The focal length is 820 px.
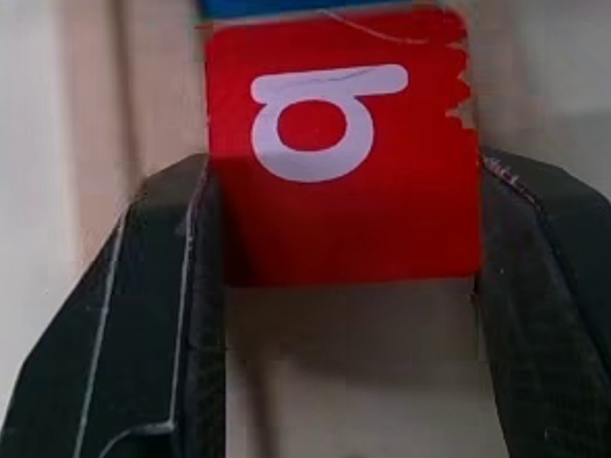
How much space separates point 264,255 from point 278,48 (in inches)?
0.99

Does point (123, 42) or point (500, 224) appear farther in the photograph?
point (123, 42)

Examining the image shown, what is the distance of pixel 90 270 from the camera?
0.238 ft

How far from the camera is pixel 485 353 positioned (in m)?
0.11

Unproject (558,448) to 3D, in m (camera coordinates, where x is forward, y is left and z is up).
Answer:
(0.074, -0.022, -0.019)

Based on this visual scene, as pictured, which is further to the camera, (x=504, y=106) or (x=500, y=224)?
(x=504, y=106)

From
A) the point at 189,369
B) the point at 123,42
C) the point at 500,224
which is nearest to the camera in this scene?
the point at 189,369

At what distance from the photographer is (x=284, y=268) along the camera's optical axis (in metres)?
0.10

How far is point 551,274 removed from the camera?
0.238ft

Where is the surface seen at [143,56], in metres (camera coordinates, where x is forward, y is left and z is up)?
(0.115, 0.023, 0.025)

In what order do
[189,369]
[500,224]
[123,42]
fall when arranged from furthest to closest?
1. [123,42]
2. [500,224]
3. [189,369]

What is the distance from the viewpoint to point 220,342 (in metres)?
0.09

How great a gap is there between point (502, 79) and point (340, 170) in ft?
0.12

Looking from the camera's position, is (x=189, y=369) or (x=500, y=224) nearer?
(x=189, y=369)

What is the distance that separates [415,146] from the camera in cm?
9.6

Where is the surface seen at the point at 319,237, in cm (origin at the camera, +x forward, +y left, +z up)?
(9.6, -0.2, -0.1)

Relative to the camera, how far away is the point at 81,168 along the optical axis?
0.12m

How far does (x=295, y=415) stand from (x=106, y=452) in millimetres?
49

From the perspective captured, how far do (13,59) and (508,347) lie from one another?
0.280 ft

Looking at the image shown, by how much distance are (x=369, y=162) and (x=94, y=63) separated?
4.6cm

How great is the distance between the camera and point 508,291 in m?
0.09

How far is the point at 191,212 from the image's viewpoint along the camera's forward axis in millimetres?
79

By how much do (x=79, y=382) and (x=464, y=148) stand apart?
0.05 meters
